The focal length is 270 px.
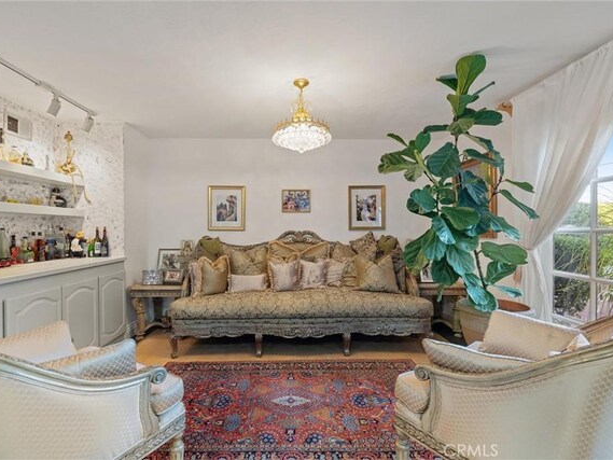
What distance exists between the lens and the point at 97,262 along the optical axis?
8.34ft

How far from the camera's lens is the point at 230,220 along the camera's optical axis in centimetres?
369

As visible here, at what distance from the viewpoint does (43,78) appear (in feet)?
6.65

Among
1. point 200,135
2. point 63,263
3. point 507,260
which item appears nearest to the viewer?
point 507,260

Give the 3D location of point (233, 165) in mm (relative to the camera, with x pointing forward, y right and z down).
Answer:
(3697, -1019, -887)

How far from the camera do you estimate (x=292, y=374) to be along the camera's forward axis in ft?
7.74

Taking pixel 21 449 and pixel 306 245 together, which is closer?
pixel 21 449

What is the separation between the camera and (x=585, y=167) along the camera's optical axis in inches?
76.5

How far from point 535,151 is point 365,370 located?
7.68 ft

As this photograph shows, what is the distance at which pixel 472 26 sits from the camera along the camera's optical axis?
164 centimetres

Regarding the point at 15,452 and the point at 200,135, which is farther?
the point at 200,135

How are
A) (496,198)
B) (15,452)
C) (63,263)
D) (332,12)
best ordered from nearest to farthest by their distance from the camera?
(15,452), (332,12), (63,263), (496,198)

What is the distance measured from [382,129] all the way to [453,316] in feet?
7.82

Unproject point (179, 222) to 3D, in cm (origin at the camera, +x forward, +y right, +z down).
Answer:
(365, -175, -10)

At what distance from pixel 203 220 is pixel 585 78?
3.87m

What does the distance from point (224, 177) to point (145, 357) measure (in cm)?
230

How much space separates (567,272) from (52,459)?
328cm

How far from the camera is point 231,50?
69.0 inches

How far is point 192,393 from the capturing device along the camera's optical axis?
205cm

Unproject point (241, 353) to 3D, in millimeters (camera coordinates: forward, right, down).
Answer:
(2774, -675, 1281)

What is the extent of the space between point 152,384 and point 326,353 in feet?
6.23

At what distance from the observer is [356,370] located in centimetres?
244

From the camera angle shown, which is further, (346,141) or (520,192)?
(346,141)
